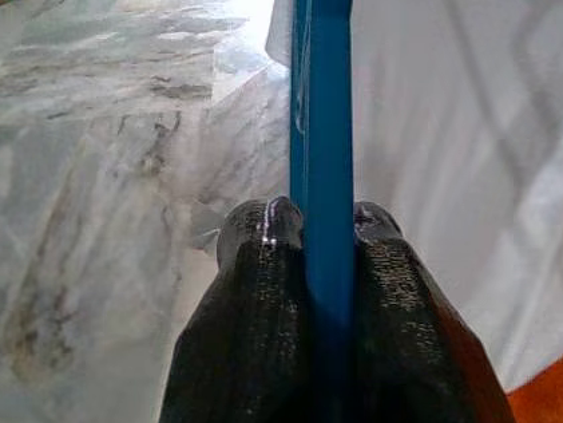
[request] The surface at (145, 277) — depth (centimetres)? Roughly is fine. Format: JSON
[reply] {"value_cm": 102}
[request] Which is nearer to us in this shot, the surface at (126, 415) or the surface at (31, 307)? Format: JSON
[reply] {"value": "surface at (126, 415)"}
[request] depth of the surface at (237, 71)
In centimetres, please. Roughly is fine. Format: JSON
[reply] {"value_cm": 148}
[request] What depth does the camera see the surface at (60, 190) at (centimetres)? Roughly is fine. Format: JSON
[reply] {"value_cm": 119}
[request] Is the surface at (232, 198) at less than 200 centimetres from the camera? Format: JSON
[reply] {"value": true}
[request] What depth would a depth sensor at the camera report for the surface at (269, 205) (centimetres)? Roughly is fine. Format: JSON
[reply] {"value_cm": 9}
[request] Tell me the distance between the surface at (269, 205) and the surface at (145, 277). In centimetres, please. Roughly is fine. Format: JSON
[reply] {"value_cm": 97}
